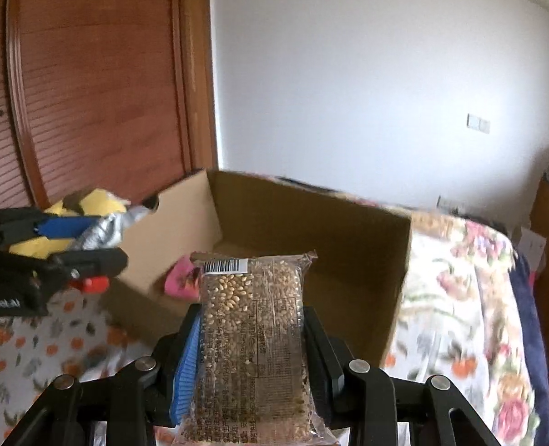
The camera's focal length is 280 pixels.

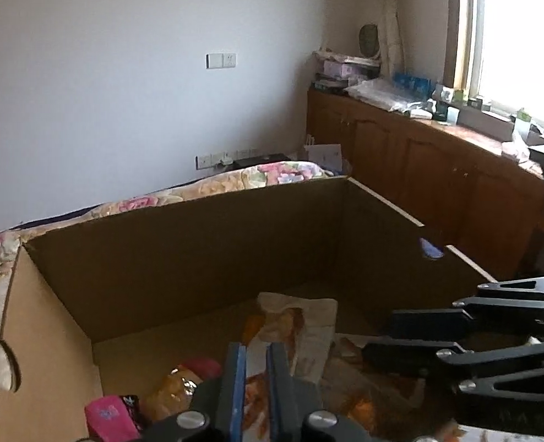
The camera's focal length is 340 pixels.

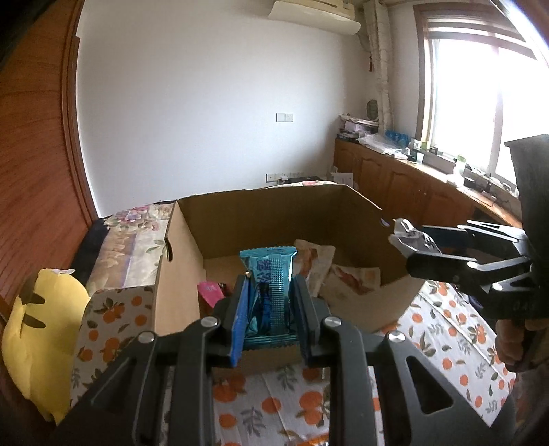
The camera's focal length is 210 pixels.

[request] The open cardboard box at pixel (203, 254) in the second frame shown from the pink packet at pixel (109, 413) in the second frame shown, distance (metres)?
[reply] 0.156 m
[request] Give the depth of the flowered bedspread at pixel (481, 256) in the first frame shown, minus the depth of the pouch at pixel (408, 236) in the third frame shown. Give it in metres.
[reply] 0.724 m
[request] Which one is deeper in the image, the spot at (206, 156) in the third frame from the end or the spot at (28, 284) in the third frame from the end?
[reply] the spot at (206, 156) in the third frame from the end
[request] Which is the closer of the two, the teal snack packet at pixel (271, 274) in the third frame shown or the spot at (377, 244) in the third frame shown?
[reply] the teal snack packet at pixel (271, 274) in the third frame shown
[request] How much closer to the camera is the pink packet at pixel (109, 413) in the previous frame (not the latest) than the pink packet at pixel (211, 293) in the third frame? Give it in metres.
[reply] 0.079 m
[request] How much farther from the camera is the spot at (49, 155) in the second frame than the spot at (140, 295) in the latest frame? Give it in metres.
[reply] 1.191 m
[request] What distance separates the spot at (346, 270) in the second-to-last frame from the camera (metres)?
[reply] 0.347 m
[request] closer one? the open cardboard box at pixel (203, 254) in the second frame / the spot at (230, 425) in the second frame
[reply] the spot at (230, 425) in the second frame
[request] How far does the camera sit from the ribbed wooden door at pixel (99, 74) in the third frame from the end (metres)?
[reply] 0.692 m
